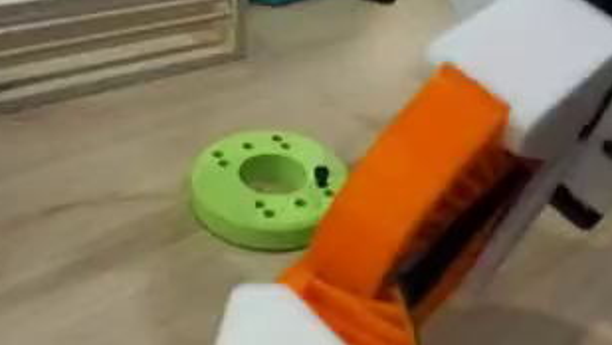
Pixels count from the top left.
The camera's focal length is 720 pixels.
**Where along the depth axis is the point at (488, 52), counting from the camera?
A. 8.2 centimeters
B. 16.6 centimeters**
B

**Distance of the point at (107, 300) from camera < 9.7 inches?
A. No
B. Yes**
A

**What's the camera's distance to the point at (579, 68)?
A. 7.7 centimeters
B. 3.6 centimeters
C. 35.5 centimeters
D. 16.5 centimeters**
D

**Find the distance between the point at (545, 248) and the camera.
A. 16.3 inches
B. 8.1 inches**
A

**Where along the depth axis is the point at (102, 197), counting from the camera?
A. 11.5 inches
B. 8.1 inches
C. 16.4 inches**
C

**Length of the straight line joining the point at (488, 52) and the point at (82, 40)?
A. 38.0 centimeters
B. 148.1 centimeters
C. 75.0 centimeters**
A

